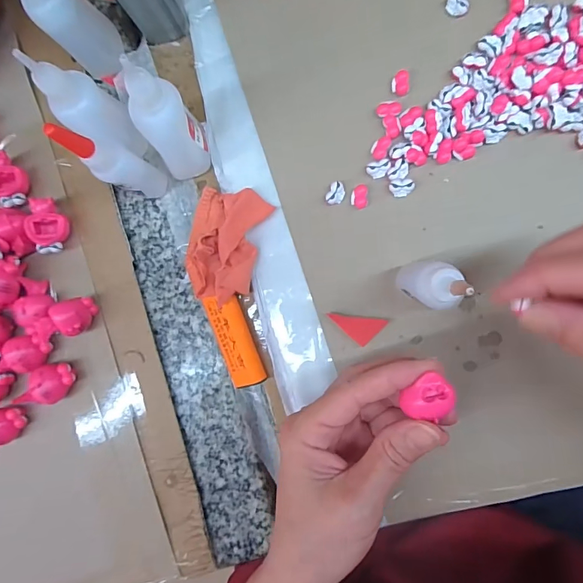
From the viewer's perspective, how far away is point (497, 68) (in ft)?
0.804

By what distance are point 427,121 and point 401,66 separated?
4.2cm

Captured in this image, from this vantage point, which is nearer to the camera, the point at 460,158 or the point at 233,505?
the point at 460,158

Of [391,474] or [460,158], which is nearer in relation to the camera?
[391,474]

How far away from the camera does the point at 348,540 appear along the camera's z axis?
0.190m

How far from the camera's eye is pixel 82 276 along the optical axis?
286 millimetres

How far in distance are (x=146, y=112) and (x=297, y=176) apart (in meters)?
0.097

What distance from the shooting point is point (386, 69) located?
258 mm

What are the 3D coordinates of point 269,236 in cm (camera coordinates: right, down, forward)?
(-1.4, -3.6, 26.6)

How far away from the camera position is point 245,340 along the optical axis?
0.869ft

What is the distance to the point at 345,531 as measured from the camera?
18.9cm

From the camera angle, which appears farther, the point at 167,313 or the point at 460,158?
the point at 167,313

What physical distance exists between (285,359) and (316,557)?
10.9cm

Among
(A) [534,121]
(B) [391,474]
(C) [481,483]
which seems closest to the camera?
(B) [391,474]

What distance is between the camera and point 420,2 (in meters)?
0.259

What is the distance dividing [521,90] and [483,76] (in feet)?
0.077

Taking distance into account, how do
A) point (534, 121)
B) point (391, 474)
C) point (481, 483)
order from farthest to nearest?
1. point (481, 483)
2. point (534, 121)
3. point (391, 474)

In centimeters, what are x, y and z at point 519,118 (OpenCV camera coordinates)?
(13.3, -10.1, 23.7)

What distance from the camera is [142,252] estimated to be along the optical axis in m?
0.286

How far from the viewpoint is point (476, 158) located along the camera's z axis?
247 millimetres

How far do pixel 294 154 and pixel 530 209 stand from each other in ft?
0.489

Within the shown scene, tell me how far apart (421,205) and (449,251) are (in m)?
0.034

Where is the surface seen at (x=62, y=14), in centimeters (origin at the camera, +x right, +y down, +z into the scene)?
(-13.5, -16.4, 24.1)
